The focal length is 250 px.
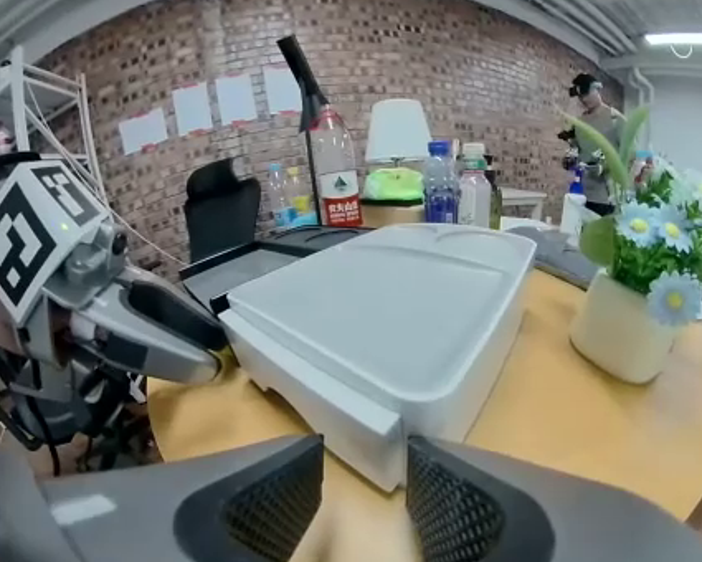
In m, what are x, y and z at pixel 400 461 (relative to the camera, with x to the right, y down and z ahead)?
(0.025, 0.092, 0.107)

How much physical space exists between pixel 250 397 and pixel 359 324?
0.443 feet

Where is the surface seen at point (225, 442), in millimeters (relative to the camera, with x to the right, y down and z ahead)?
(-97, 119, 156)

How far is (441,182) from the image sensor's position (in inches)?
16.81

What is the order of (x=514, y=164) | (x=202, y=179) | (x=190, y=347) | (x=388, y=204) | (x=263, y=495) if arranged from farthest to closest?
(x=514, y=164) → (x=202, y=179) → (x=388, y=204) → (x=190, y=347) → (x=263, y=495)

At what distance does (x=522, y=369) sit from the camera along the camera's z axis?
0.182 m

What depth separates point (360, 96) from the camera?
1.364 m

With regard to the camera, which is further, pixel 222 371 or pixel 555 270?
pixel 555 270

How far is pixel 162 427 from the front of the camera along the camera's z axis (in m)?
0.170

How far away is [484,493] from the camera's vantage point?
52 mm

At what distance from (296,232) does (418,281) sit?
323mm

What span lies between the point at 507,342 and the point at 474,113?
1.948 m

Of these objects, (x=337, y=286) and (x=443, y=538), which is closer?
(x=443, y=538)

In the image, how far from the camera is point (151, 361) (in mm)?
127

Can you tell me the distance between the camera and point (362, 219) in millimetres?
589

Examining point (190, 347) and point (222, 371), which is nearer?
point (190, 347)

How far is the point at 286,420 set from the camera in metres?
0.171

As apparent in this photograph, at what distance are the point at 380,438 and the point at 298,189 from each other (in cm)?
67.7

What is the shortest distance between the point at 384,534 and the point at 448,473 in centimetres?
7.0

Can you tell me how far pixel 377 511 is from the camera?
0.103 metres

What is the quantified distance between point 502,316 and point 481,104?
2.024 meters

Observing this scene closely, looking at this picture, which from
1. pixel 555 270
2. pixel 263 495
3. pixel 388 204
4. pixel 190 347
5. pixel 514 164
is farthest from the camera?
pixel 514 164

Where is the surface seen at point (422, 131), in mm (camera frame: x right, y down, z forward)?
(188, -413, 634)
